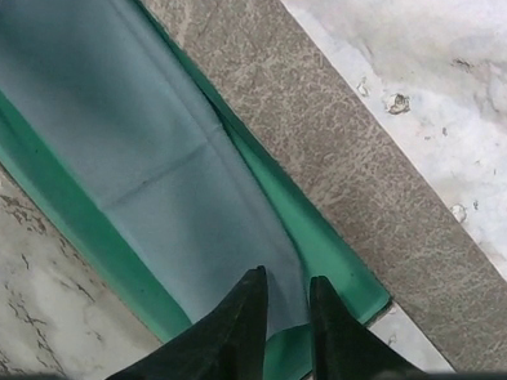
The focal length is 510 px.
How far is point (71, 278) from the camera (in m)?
0.163
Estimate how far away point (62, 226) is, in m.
0.145
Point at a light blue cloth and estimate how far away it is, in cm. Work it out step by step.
Pixel: (72, 50)
Edges: (87, 192), (202, 94)
Size in pixels = √((202 − 87)² + (192 − 94)²) = 151 px
Physical size ≈ 4.5 cm
Depth = focal length × physical size / size in pixels = 510 × 4.5 / 151 = 15.2 cm
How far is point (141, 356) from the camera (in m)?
0.168
